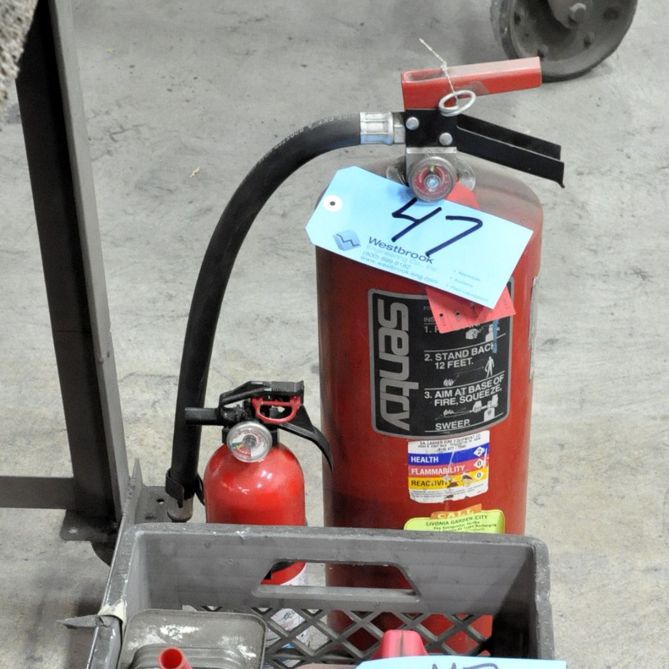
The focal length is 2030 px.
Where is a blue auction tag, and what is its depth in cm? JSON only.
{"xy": [416, 237], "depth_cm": 151.1}
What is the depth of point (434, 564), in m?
1.545
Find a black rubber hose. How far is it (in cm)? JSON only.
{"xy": [221, 276], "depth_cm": 162.8}
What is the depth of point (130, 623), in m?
1.466
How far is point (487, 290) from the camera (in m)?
1.513
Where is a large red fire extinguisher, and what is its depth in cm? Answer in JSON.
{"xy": [418, 372], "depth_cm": 157.2}
